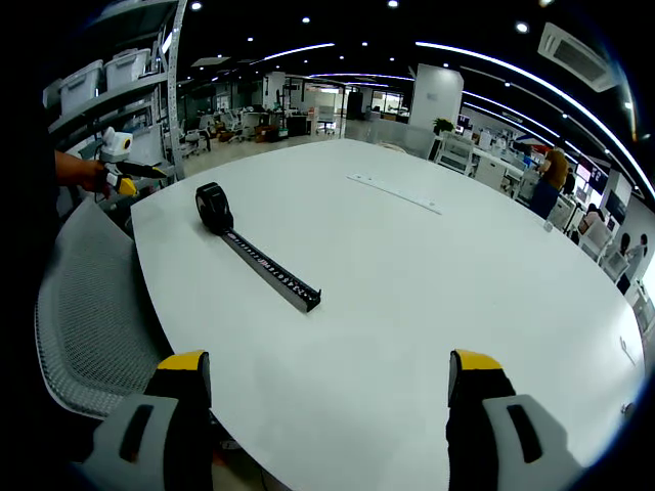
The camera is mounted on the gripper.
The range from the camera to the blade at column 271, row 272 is 29 cm.
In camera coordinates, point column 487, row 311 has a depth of 27 cm.
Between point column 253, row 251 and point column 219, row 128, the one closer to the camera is point column 253, row 251.
